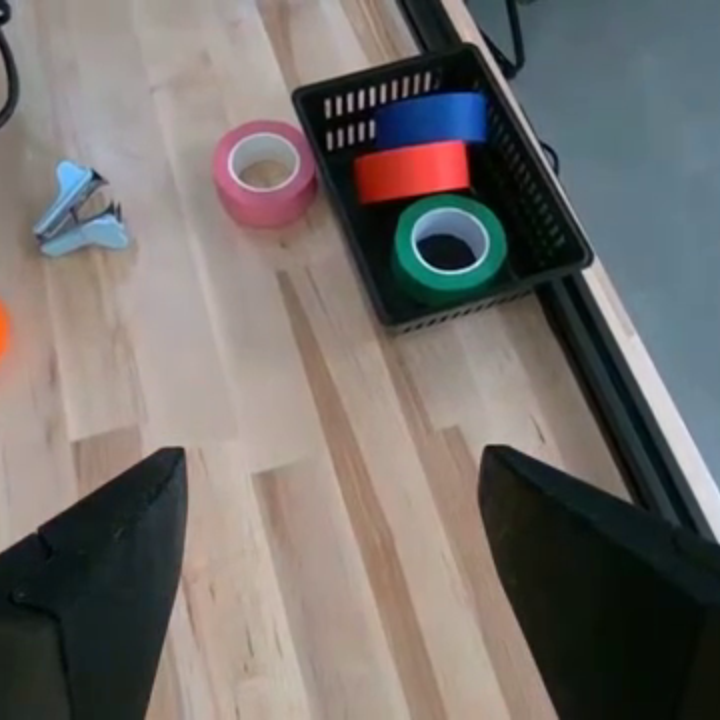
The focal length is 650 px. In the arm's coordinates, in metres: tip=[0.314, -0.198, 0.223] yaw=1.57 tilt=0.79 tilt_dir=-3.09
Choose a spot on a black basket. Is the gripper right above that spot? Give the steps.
Black basket: at (541, 241)
Spot straight below the gripper: (325, 592)
Offset right in the image ≈ 0.121 m
Offset up in the image ≈ 0.176 m
Image right, in the arm's axes = (cos(yaw), sin(yaw)) = (cos(1.57), sin(1.57)) = (0.001, 1.000)
Image up, in the arm's axes = (-sin(yaw), cos(yaw)) = (-1.000, 0.001)
Move = offset right * image right + offset up * image up = 0.121 * (0.001, 1.000) + 0.176 * (-1.000, 0.001) = (-0.176, 0.121) m
Goal = tip + move = (0.314, -0.198) + (-0.176, 0.121) = (0.138, -0.077) m
Distance to move = sqrt((-0.176)^2 + 0.121^2) = 0.214 m
Lined up (within 0.02 m)? 0.214 >= 0.02, so no
